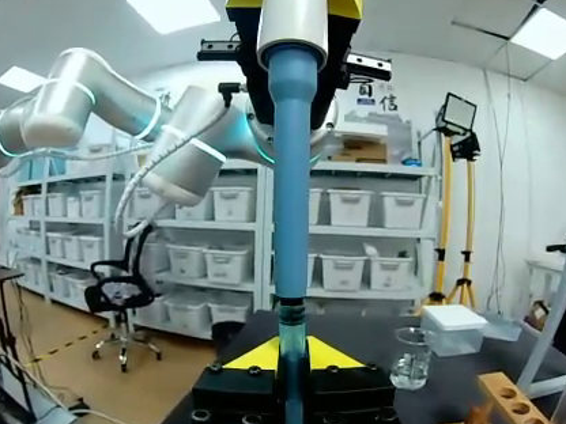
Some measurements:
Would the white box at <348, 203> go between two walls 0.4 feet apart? no
